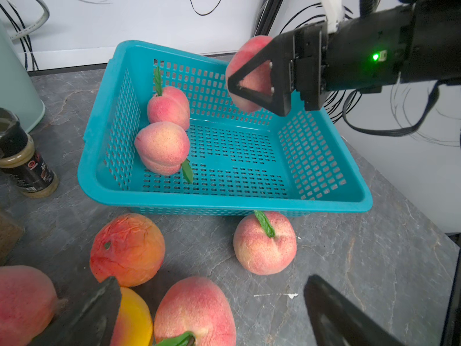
What's the straight-line gap from fingertip to the teal basket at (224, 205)?
Around 10.2 centimetres, I'd say.
What is the lateral distance, with direction, from the gripper tips to the dark-capped spice jar?
About 19.0 centimetres left, I think.
How close are the fingertips to the leaf-down peach at (162, 146), distance-wise?
Roughly 19.2 centimetres.
How far would the fingers have to move in a straight line to touch the leafy pink peach at (265, 243)?
That's about 15.0 centimetres.
whats the distance to the pale pink peach at (195, 311) from the gripper fingers
Roughly 10.0 centimetres.
How much more forward travel do the fingers need to be level with the dark-capped spice jar?
11.1 centimetres or so.
